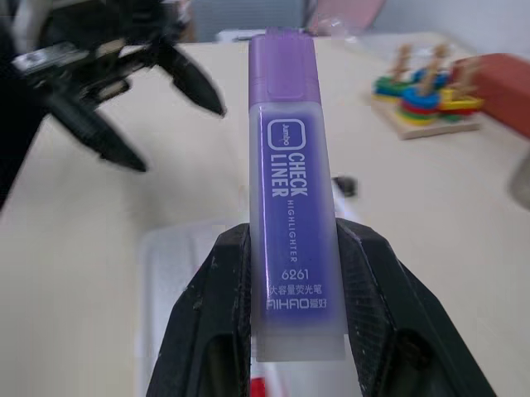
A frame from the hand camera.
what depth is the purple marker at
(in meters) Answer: 0.08
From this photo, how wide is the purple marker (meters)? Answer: 0.02
